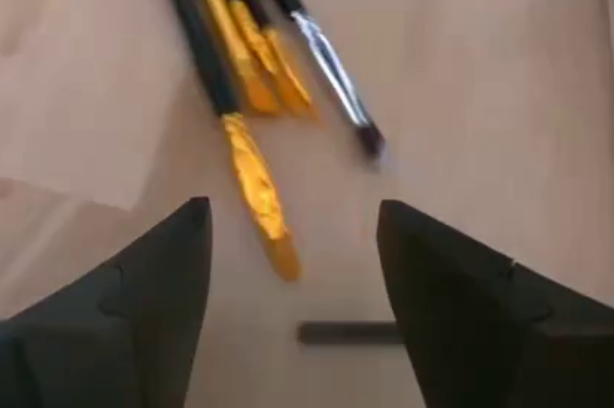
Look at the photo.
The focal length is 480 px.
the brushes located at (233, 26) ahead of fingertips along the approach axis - 2 in
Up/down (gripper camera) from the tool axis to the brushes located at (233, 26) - up
